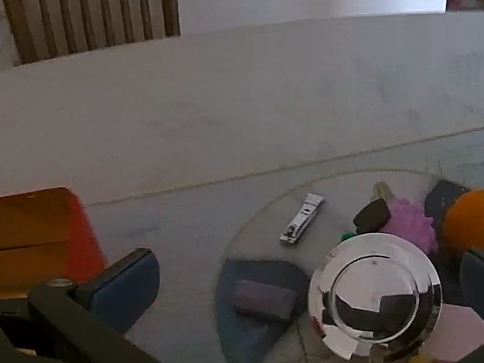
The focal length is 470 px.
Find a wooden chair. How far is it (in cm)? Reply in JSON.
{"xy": [92, 2], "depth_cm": 107.3}
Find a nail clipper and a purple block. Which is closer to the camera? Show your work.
Nail clipper: at (301, 219), depth ≈ 34.5 cm
Purple block: at (263, 299), depth ≈ 28.2 cm
Compare the depths: 28.2 < 34.5
Answer: purple block
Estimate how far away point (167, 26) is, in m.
1.129
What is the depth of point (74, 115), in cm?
46.7
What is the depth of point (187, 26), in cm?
125.2
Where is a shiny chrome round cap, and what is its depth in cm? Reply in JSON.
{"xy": [373, 296], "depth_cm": 23.6}
